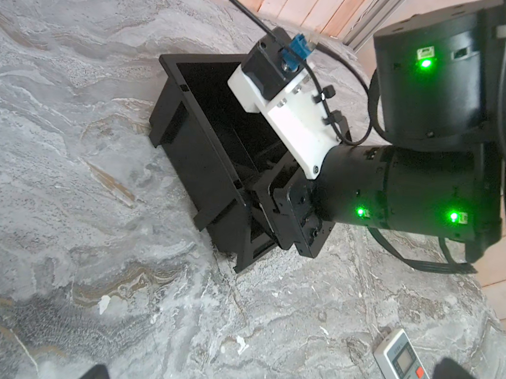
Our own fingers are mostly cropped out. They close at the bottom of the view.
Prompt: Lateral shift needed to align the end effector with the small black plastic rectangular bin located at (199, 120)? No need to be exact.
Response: 0.06 m to the left

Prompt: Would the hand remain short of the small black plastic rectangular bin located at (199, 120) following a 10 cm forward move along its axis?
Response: Yes

